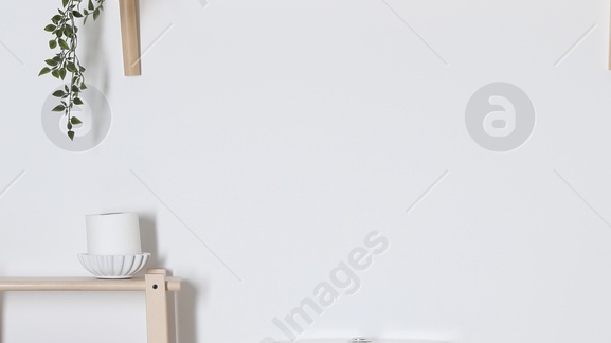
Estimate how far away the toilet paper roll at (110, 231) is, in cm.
269.3
